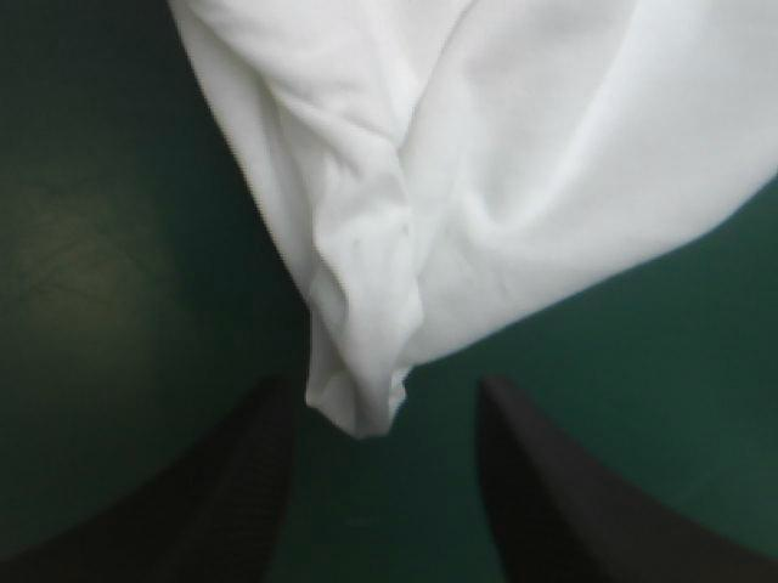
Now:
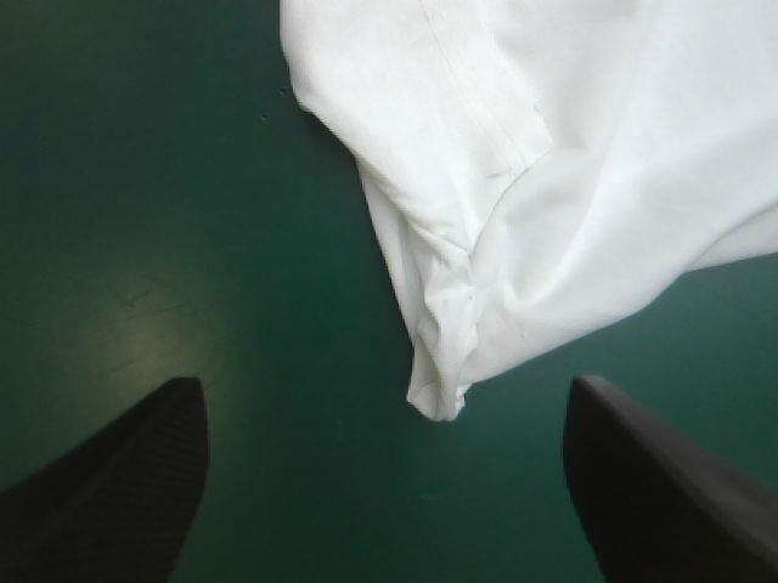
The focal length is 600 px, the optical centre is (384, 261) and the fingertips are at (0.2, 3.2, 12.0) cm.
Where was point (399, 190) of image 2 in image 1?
[237, 14]
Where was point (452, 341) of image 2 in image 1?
[374, 321]
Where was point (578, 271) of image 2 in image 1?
[601, 163]
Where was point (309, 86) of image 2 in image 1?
out of view
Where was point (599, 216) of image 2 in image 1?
[637, 56]
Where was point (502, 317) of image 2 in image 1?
[465, 256]
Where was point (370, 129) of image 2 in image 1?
out of view
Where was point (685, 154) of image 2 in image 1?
out of view
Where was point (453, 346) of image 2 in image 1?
[376, 330]
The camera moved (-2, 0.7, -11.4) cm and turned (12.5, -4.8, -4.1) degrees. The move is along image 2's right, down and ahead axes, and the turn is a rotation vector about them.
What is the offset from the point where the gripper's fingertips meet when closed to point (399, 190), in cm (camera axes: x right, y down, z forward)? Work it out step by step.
Match in image 1: (237, 14)
Lens distortion: small
Without the rotation = (237, 14) rotated by (-12.5, 4.8, 4.1) degrees = (309, 152)
Disparity in x = 309 - 399 = -90 px
Pixels from centre = 309 - 384 = -75 px
Depth = (focal length * move right - pixels from centre * move ahead) / disparity = (600 * (-2) - (-75) * (-11.4)) / (-90) = (-1200 - 855) / (-90) = -2055 / (-90) = 22.8 cm
Right of the camera = (x - centre x) * depth / focal length = (399 - 384) * 22.8 / 600 = 0.6 cm
Down from the camera = (y - centre y) * depth / focal length = (190 - 261) * 22.8 / 600 = -2.7 cm
Offset = (right, down, depth) - fingertips = (0.6, -2.7, 22.8) - (0.2, 3.2, 12.0) = (0.4, -5.9, 10.8) cm
Between the fingers? no
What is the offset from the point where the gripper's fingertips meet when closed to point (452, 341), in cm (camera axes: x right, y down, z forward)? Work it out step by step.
Match in image 1: (374, 321)
Lens distortion: small
Without the rotation = (374, 321) rotated by (-12.5, 4.8, 4.1) degrees = (416, 460)
Disparity in y = 460 - 341 = 119 px
Pixels from centre = 460 - 261 = 199 px
Depth = (focal length * move down - pixels from centre * move ahead) / disparity = (600 * 0.7 - 199 * (-11.4)) / 119 = (420 - (-2268.6)) / 119 = 2688.6 / 119 = 22.6 cm
Right of the camera = (x - centre x) * depth / focal length = (452 - 384) * 22.6 / 600 = 2.6 cm
Down from the camera = (y - centre y) * depth / focal length = (341 - 261) * 22.6 / 600 = 3.0 cm
Offset = (right, down, depth) - fingertips = (2.6, 3.0, 22.6) - (0.2, 3.2, 12.0) = (2.4, -0.2, 10.6) cm
Between the fingers? no
